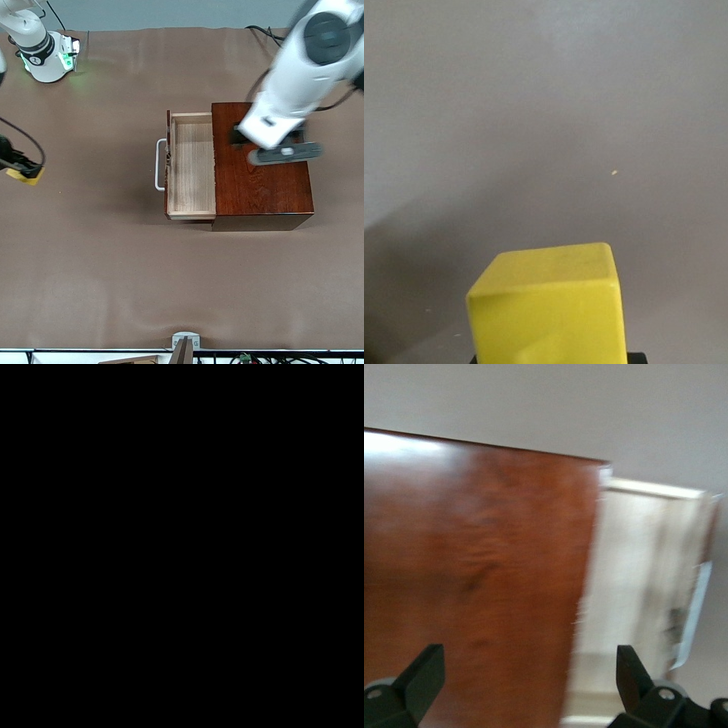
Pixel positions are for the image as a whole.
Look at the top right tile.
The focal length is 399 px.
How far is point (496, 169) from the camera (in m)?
0.480
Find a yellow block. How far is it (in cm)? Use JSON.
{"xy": [550, 332], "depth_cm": 12.2}
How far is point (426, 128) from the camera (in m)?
0.455
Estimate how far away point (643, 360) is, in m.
0.150
